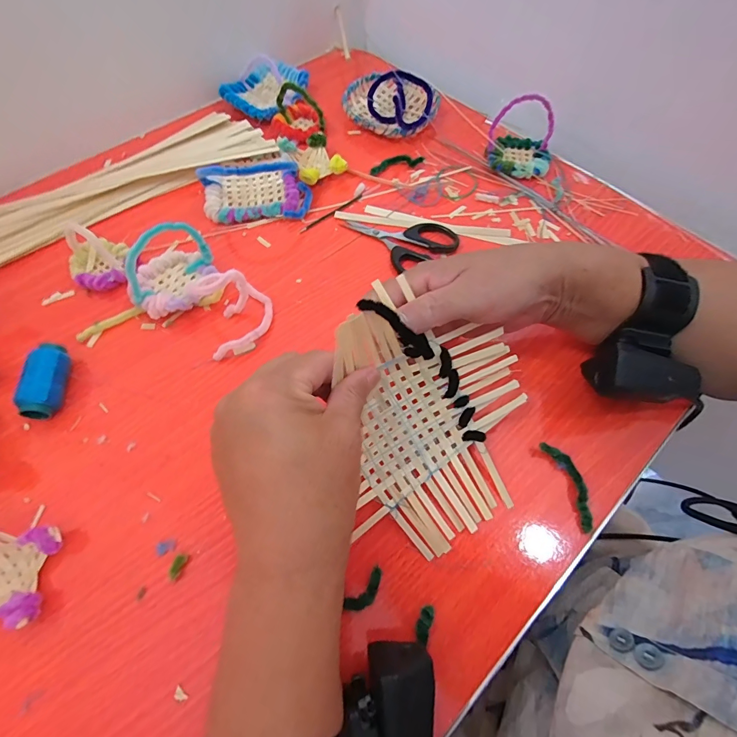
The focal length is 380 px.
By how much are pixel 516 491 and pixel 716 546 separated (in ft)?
0.342

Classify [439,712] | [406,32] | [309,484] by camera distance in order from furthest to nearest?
[406,32] → [439,712] → [309,484]

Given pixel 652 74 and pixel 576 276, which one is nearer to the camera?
pixel 576 276

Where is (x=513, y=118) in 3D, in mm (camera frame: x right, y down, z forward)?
(176, -304, 467)

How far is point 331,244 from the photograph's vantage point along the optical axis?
0.368 m

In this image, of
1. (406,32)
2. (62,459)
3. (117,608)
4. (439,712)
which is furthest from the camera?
(406,32)

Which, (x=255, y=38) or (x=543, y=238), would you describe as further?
(x=255, y=38)

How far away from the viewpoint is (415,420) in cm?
26.5

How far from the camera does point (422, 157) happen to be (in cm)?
41.7

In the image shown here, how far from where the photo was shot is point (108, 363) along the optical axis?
31.0 centimetres

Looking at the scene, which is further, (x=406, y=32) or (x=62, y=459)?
(x=406, y=32)

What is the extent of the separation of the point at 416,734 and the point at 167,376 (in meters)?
0.277

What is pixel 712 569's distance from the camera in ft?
0.638

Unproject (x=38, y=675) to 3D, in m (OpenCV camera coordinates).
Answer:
(-0.187, 0.174, 0.218)

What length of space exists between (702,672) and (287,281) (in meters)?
0.355

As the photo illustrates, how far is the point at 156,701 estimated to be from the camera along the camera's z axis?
21.3 centimetres

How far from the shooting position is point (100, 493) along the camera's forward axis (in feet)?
0.866

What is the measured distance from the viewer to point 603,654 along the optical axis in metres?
0.196

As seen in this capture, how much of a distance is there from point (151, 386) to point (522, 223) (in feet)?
1.211

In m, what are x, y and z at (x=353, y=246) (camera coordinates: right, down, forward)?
(-0.015, -0.117, 0.367)

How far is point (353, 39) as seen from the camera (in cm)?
56.7

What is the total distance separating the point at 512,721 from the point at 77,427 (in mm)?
358

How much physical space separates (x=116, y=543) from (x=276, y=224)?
0.297 metres
